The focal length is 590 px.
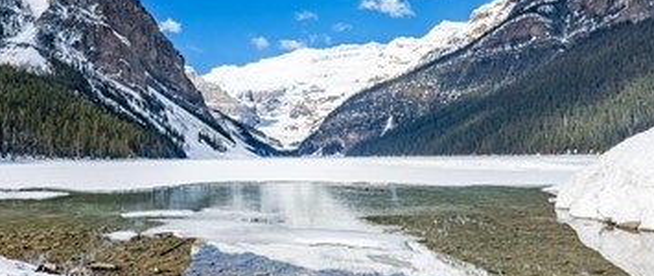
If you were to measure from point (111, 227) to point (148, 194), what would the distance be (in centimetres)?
2170

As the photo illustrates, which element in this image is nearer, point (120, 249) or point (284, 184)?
point (120, 249)

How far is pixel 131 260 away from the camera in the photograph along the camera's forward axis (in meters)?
19.2

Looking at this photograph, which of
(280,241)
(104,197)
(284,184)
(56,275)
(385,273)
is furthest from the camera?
(284,184)

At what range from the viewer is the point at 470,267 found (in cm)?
1946

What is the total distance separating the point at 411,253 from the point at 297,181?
4942cm

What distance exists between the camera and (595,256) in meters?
21.7

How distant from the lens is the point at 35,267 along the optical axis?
15928 millimetres

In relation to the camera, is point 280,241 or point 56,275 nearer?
point 56,275

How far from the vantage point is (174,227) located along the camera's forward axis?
90.9 feet

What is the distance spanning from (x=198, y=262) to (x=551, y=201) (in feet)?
98.5

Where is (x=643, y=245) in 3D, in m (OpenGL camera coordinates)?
(12.31, -4.19, -24.36)

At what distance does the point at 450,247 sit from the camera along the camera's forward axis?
76.5 feet

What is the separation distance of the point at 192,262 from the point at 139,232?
705 centimetres

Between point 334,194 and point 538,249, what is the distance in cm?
2903

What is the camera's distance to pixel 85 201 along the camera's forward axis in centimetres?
3976

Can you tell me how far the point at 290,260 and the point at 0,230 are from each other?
13200mm

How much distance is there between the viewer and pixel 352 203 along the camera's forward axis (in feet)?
140

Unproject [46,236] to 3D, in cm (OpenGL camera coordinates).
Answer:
(-1146, -404, -2325)

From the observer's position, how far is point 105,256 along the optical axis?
19.4m

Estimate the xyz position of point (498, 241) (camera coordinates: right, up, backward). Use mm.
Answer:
(6852, -4187, -24643)

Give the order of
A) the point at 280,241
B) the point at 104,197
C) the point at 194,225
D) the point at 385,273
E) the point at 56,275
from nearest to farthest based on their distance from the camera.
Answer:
the point at 56,275 < the point at 385,273 < the point at 280,241 < the point at 194,225 < the point at 104,197

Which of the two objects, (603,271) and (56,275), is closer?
(56,275)
